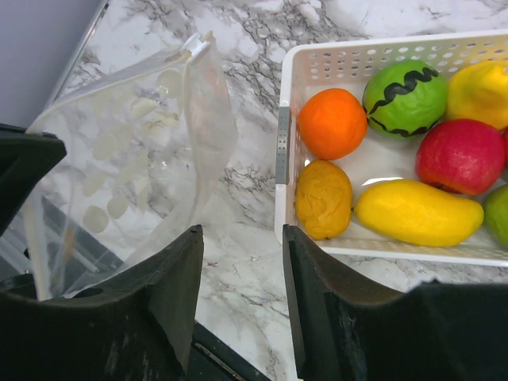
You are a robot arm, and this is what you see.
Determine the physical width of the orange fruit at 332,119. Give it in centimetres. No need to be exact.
7 cm

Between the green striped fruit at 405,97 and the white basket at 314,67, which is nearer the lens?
The green striped fruit

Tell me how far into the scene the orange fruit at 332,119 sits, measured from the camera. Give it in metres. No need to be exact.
0.31 m

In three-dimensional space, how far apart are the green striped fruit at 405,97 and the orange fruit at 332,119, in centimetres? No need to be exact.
7 cm

